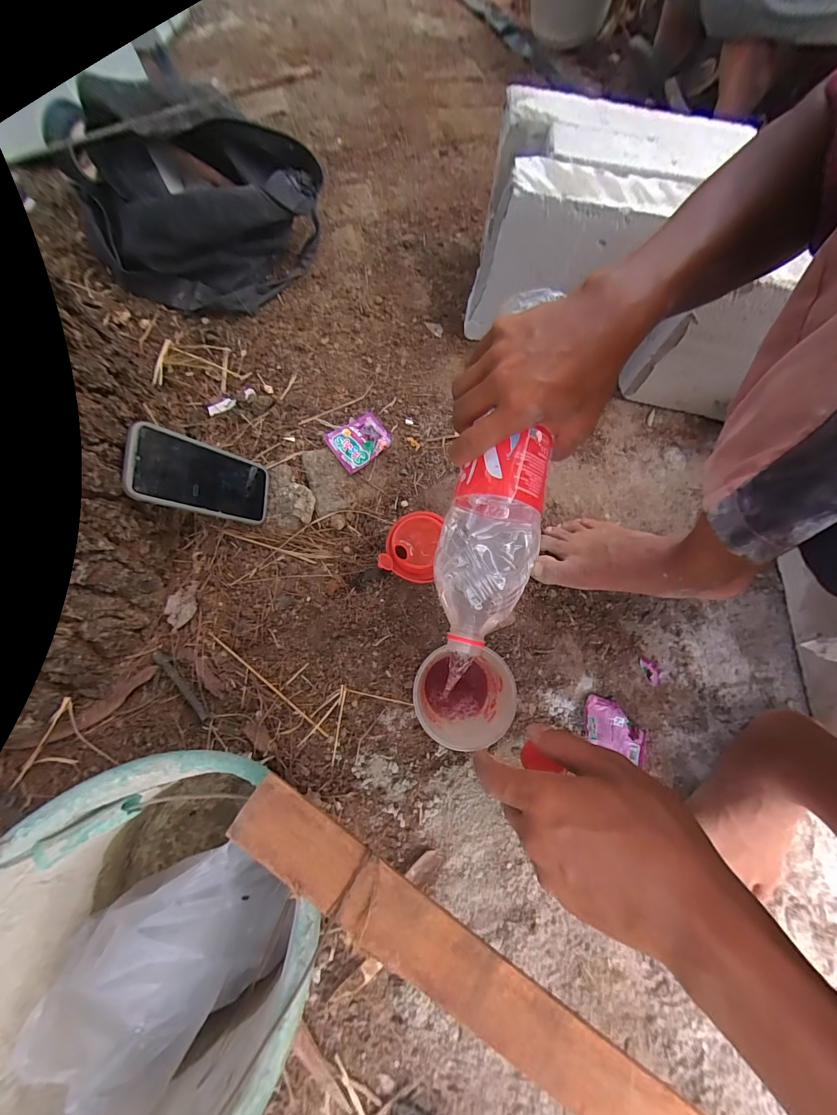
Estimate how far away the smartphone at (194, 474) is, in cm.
46.5
